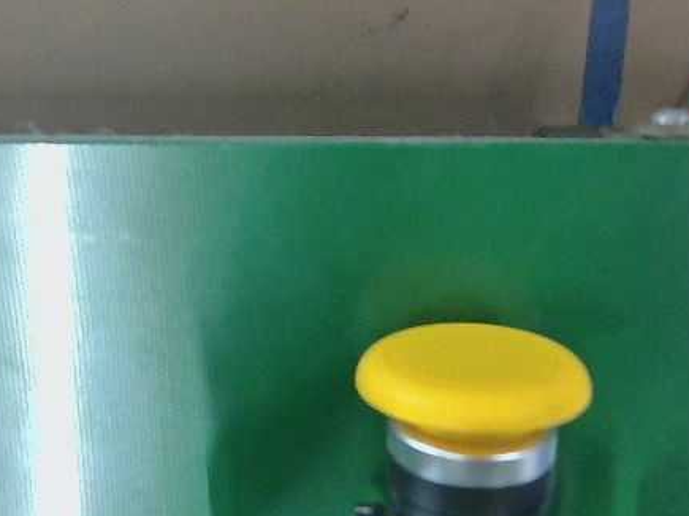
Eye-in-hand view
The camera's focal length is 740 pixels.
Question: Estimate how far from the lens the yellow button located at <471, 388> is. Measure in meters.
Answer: Around 0.125 meters.

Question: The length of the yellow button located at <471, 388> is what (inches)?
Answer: I make the yellow button located at <471, 388> about 1.6 inches.

